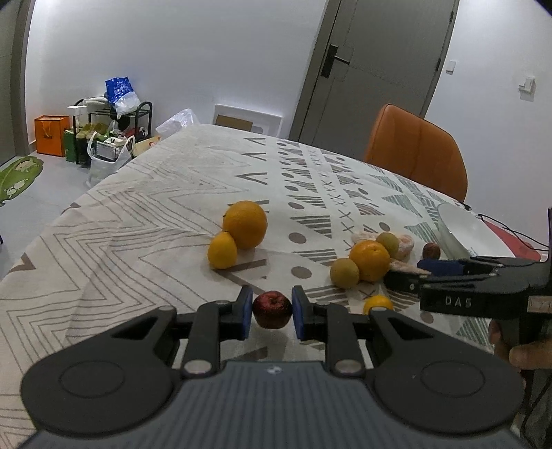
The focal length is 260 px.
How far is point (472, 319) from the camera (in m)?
0.213
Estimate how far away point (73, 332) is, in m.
0.116
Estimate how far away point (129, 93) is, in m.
1.383
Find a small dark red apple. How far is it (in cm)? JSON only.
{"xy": [272, 309], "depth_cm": 12.7}
